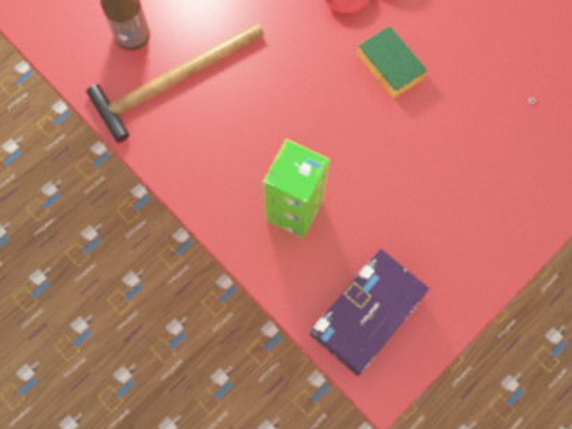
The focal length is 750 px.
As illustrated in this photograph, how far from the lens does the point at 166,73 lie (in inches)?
51.67

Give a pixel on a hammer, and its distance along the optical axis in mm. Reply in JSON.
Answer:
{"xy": [164, 81], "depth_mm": 1304}

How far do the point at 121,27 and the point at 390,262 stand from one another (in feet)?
1.966

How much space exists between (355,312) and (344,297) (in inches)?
1.16

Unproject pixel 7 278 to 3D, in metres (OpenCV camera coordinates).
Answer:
(-0.778, 0.179, 2.117)

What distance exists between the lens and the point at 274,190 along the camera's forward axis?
3.550ft

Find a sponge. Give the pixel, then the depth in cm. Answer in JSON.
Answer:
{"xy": [391, 61], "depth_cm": 130.7}

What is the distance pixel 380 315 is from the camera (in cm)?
114.7

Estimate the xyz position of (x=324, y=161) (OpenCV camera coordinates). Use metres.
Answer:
(0.055, -0.076, 1.078)

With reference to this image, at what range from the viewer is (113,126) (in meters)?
1.278

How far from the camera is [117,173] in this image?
220.9cm

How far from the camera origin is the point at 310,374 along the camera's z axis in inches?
80.50

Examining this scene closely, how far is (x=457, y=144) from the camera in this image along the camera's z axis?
1299 mm

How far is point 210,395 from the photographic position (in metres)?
2.027

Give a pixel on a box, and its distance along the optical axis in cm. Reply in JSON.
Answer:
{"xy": [368, 312], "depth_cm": 114.8}

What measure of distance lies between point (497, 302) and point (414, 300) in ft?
0.524
